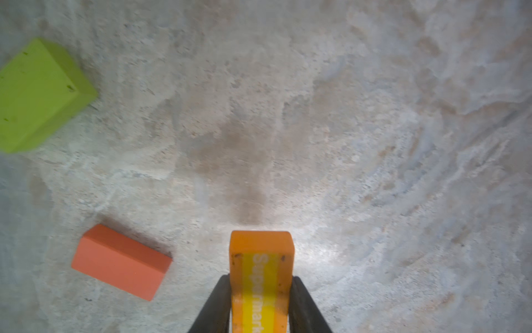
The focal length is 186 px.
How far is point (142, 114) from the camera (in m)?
0.12
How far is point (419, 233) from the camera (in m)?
0.15
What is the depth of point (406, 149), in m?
0.13
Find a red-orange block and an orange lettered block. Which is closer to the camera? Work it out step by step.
Red-orange block: at (120, 262), depth ≈ 13.2 cm
Orange lettered block: at (261, 245), depth ≈ 8.2 cm
Comparison: 8.2 < 13.2
Answer: orange lettered block
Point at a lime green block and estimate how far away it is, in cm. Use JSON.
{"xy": [37, 95], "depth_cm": 10.2}
